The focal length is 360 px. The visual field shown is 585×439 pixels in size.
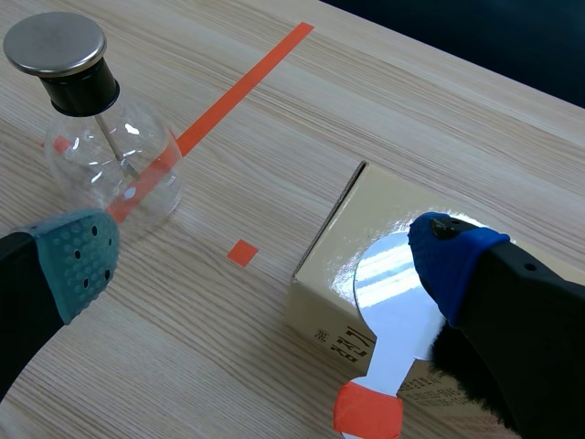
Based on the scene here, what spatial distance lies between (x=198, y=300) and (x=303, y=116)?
0.738 feet

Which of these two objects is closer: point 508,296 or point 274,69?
point 508,296

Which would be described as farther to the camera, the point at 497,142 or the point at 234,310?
the point at 497,142

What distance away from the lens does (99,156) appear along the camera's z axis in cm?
23.5

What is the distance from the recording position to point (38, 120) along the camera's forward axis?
361 millimetres

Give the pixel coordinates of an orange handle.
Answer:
[367,410]

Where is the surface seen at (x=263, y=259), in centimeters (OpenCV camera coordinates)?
(-2.9, 3.5, 30.3)

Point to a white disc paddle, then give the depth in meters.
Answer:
[398, 307], 0.183 meters

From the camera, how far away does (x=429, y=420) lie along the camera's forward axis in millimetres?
249

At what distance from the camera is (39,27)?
7.63 inches

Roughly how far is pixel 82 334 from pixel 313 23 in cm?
45.5

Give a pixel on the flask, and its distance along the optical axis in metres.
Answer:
(101, 138), 0.231 metres

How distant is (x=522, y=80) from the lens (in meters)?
0.471

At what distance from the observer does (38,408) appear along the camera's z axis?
234 millimetres

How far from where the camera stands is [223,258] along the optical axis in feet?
0.986

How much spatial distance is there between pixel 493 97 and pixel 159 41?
0.420 m

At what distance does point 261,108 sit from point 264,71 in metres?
0.063

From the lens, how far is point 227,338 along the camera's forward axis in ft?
0.877

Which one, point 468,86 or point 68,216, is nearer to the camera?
point 68,216

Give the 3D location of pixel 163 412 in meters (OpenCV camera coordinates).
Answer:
(-0.091, 0.132, 0.239)
